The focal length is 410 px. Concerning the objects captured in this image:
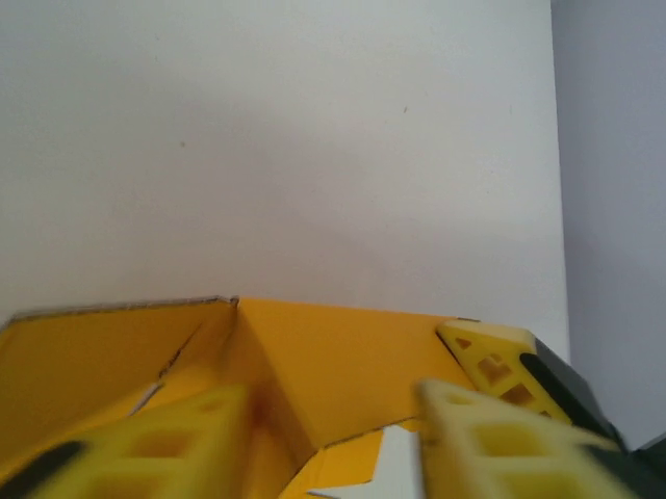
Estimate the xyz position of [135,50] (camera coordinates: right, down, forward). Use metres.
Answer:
(-0.086, -0.088, 0.179)

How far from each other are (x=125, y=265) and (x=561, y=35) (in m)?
0.692

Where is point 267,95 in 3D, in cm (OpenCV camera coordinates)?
(-3.4, -8.7, 22.8)

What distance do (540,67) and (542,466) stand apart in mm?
590

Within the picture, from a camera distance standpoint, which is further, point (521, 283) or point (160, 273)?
point (521, 283)

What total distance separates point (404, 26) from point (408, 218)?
15.2cm

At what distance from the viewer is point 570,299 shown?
59.6 centimetres

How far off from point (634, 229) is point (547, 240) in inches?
4.60

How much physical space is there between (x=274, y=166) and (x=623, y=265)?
537mm

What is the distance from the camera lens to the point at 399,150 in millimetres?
312

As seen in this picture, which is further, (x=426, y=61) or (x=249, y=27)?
(x=426, y=61)

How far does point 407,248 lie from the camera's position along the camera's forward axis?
0.318 metres

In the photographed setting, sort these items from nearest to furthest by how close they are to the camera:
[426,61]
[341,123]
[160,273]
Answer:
[160,273] < [341,123] < [426,61]

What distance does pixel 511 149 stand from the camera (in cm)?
45.8

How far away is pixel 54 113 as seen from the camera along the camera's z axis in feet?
0.516

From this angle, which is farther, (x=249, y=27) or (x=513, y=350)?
(x=249, y=27)

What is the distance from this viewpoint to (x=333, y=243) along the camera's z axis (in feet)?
0.860

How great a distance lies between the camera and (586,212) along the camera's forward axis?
57.8 centimetres

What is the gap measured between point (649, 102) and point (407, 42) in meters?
0.404

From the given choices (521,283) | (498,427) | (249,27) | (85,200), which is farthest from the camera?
(521,283)

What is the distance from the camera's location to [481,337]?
17.7 cm

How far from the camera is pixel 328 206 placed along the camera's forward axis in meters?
0.259

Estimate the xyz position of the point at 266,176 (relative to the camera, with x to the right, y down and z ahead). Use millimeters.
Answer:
(-35, -41, 227)
